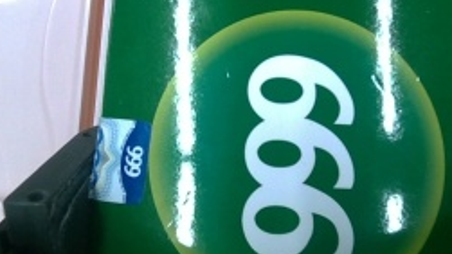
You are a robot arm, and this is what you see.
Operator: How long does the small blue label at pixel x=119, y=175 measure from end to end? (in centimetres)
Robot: 1.6 centimetres
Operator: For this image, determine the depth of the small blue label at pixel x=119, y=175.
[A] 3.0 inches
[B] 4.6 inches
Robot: A
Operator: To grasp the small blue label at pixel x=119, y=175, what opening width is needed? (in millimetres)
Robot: 10 millimetres
